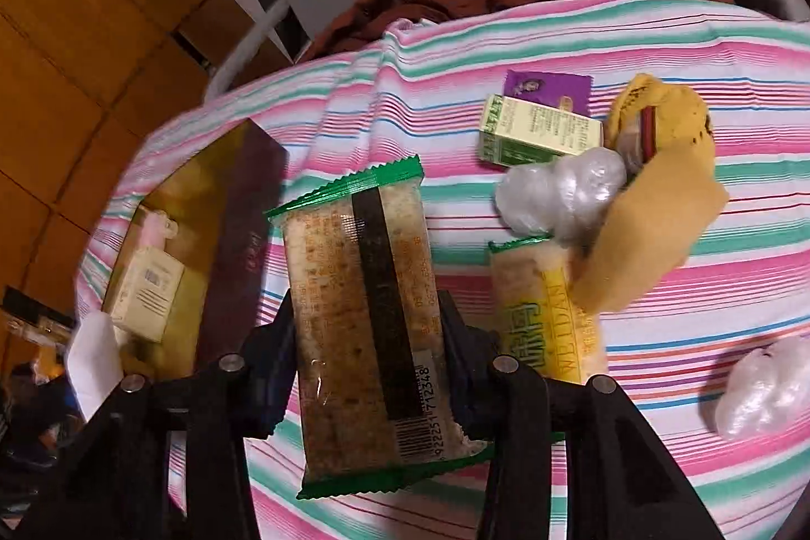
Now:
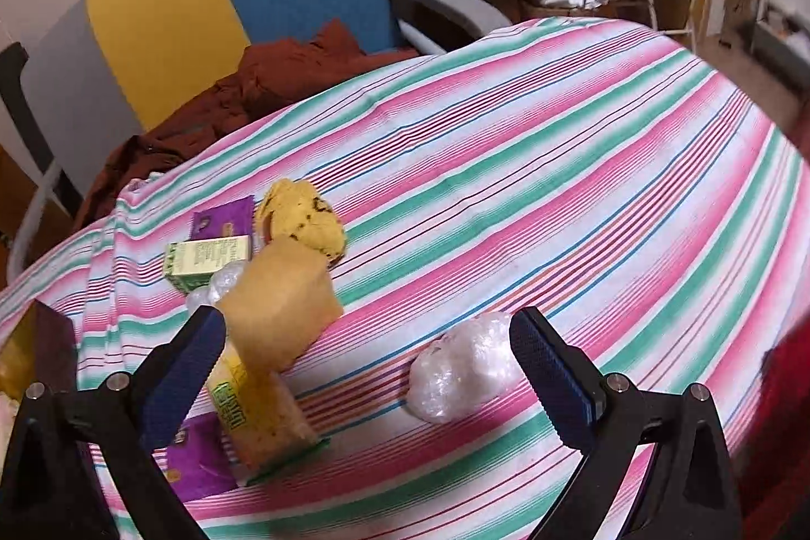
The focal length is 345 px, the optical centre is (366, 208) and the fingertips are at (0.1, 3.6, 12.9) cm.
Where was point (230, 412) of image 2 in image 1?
[526, 347]
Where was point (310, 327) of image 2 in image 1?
[665, 268]
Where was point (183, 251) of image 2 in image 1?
[513, 109]
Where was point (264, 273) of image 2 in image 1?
[668, 178]
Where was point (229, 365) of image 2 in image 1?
[545, 281]
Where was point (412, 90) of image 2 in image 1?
[750, 43]
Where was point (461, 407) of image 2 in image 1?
[752, 430]
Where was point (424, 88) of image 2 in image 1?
[761, 47]
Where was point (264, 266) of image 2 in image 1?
[671, 172]
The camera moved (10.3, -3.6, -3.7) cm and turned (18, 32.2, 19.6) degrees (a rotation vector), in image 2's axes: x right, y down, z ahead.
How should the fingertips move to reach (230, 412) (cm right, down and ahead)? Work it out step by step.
In image 1: (526, 347)
Lens distortion: too large to triangulate
Depth ≈ 17.2 cm
Right of the camera ≈ -8.3 cm
Down from the camera ≈ 12.5 cm
From the fingertips = (right, down, depth) - fingertips = (-8.3, 12.5, 17.2) - (0.1, 3.6, 12.9) = (-8.4, 8.9, 4.3) cm
Would closing now pinch that exact spot? no
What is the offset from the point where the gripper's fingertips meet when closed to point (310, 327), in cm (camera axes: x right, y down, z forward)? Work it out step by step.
In image 1: (665, 268)
Lens distortion: too large to triangulate
Depth ≈ 19.9 cm
Right of the camera ≈ -3.4 cm
Down from the camera ≈ 7.2 cm
From the fingertips = (right, down, depth) - fingertips = (-3.4, 7.2, 19.9) - (0.1, 3.6, 12.9) = (-3.5, 3.6, 7.0) cm
Would closing now pinch that exact spot? no
